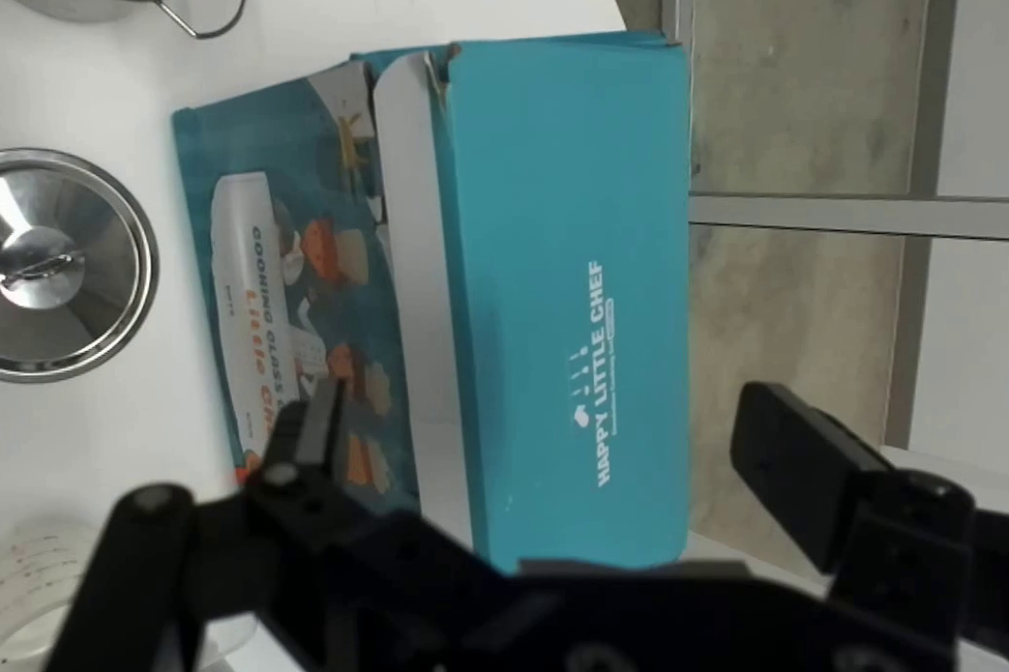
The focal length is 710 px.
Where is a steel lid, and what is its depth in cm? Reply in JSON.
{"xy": [28, 248], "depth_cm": 29.5}
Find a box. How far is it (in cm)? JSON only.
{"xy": [484, 151], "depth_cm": 19.8}
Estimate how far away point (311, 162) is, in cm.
23.7
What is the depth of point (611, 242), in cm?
25.0
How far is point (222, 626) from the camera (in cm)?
28.8
